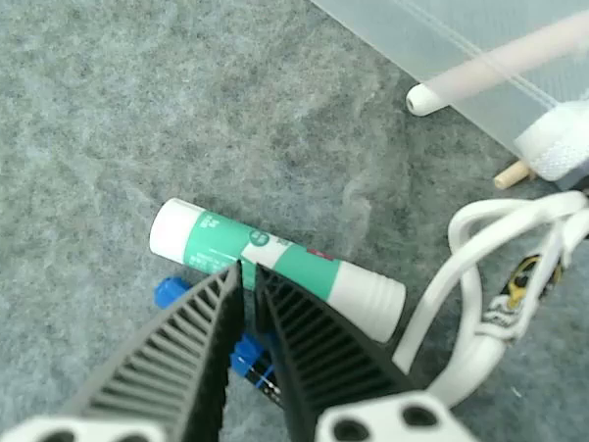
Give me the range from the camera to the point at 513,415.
about 14.5 centimeters
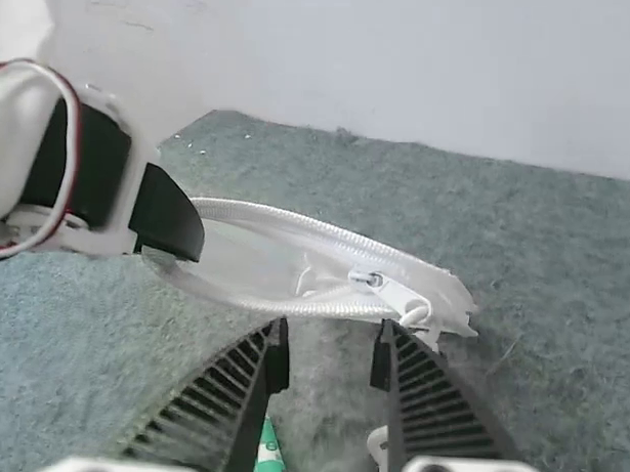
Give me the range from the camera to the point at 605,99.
about 35.3 centimeters
